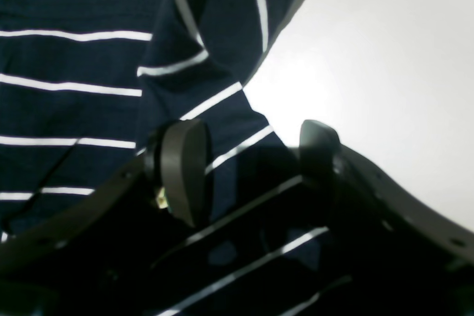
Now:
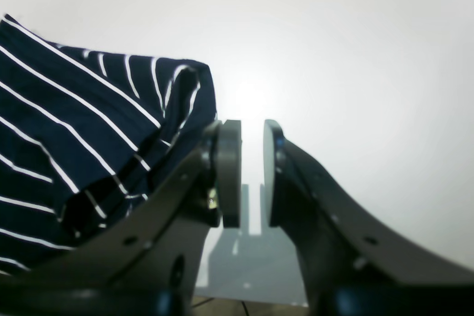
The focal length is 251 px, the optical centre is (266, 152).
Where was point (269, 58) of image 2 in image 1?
out of view
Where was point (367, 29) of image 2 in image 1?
out of view
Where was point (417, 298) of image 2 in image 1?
on the gripper
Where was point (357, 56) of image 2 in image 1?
out of view
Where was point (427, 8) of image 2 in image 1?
out of view
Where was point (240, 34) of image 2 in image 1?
out of view
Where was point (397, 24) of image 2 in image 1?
out of view
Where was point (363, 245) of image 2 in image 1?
on the gripper
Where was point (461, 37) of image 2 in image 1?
out of view
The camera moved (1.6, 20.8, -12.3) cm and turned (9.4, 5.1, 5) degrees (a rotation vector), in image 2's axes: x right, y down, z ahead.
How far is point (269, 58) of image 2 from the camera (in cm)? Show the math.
In image 1: out of view, so can't triangulate
Depth by eye ≈ 19.8 cm
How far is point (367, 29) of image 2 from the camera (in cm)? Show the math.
In image 1: out of view, so can't triangulate
Depth by eye ≈ 20.5 cm
